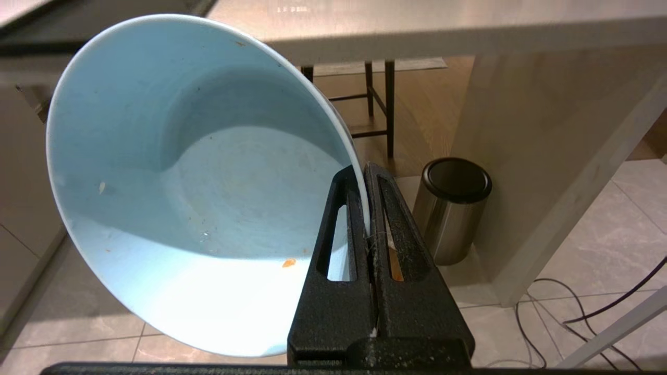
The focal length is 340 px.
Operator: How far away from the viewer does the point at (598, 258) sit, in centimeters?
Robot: 116.1 centimetres
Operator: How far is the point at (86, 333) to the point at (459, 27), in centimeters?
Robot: 127.6 centimetres
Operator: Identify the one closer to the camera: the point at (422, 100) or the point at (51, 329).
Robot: The point at (51, 329)
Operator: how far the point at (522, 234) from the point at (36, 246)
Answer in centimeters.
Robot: 149.9 centimetres
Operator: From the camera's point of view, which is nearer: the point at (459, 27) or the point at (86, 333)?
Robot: The point at (459, 27)
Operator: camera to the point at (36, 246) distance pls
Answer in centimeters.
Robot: 109.0 centimetres
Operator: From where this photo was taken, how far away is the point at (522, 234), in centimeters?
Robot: 90.5 centimetres
